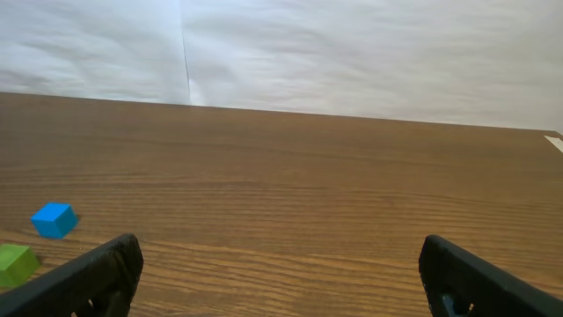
Query: If I add a logo on one half, which half keeps it off the blue cube at x=53, y=218, left or right?
a. right
b. left
Result: a. right
Query: For a narrow frame that holds only half the photo, left or right, which half should go in so the green cube at x=16, y=263 is included?
a. left
b. right
Result: a. left
